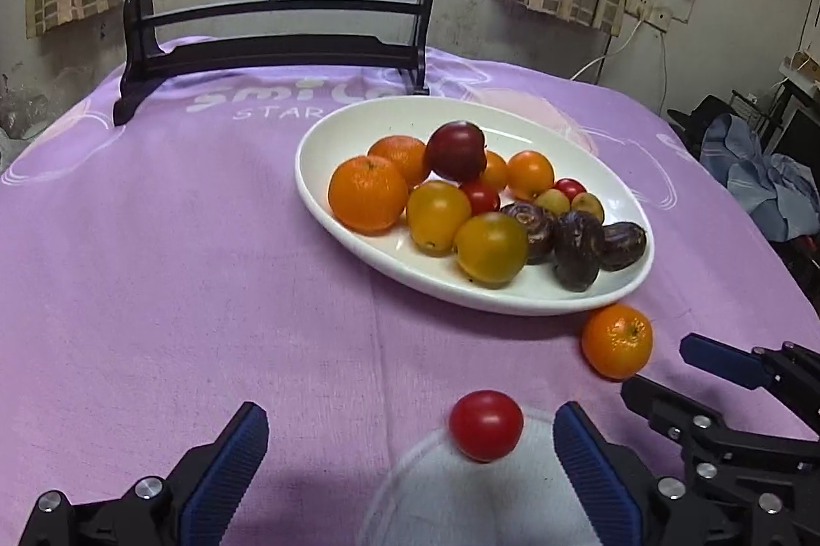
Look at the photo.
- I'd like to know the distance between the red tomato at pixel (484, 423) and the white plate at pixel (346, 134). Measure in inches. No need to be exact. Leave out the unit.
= 9
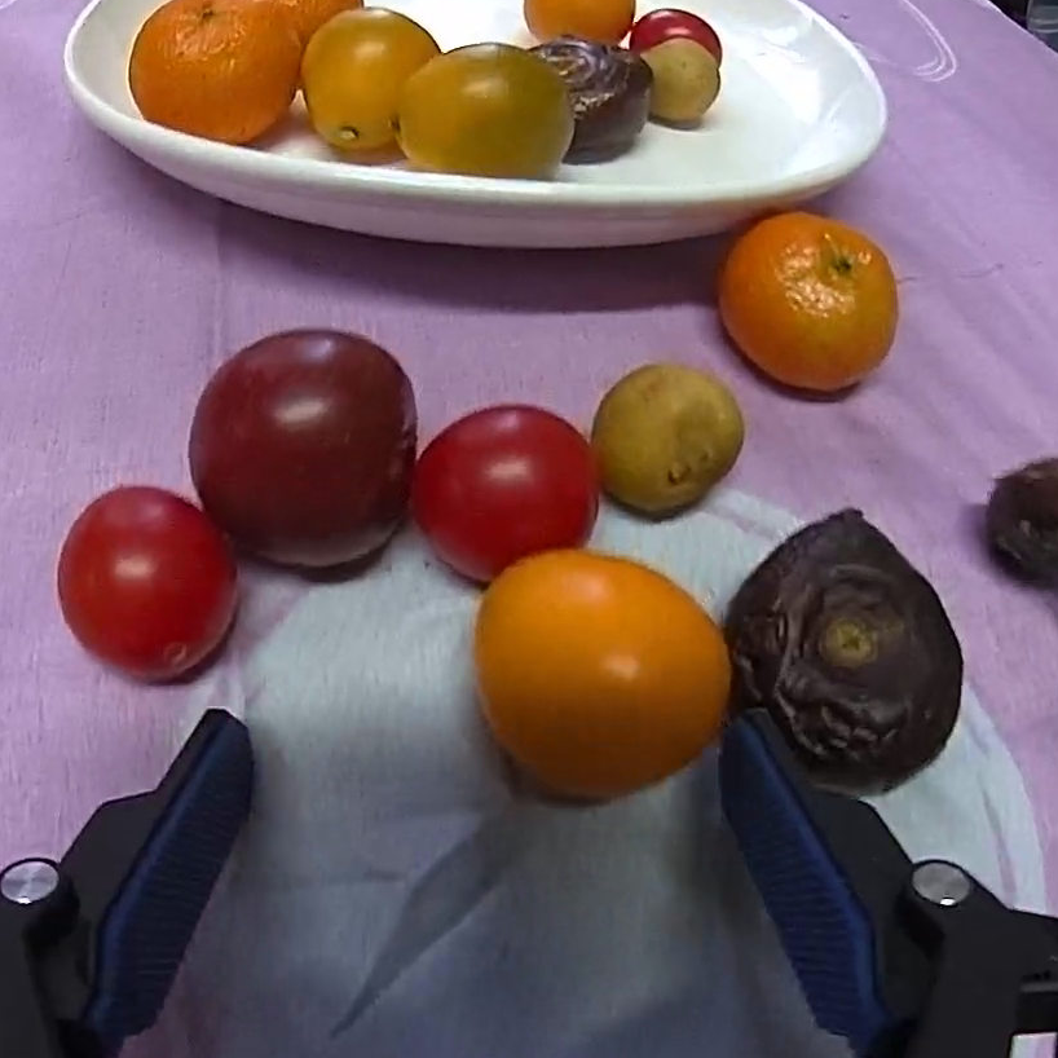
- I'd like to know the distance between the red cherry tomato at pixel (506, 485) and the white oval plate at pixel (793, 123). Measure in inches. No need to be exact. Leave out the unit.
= 7
